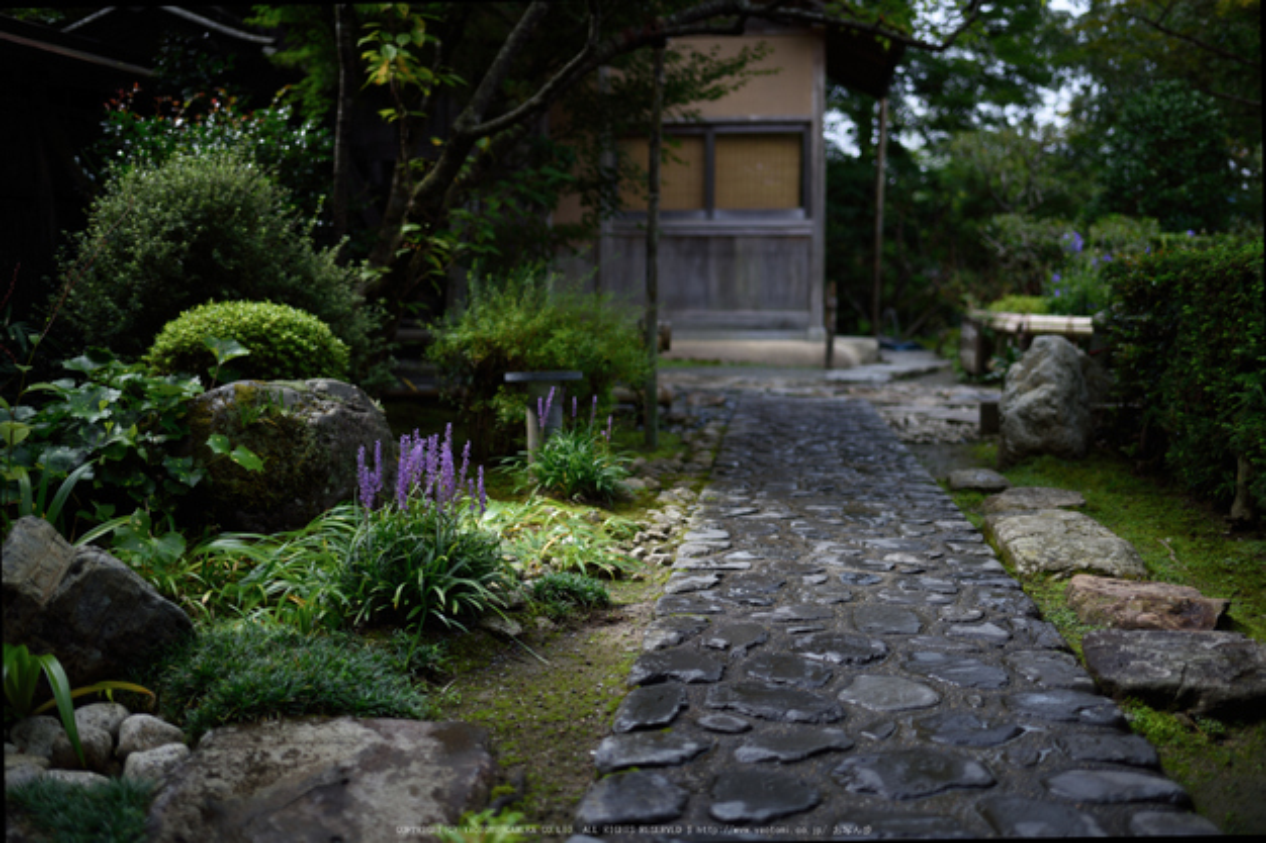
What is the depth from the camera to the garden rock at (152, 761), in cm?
279.9
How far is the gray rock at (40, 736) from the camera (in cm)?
287.7
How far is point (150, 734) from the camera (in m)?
2.957
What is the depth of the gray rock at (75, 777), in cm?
269.4
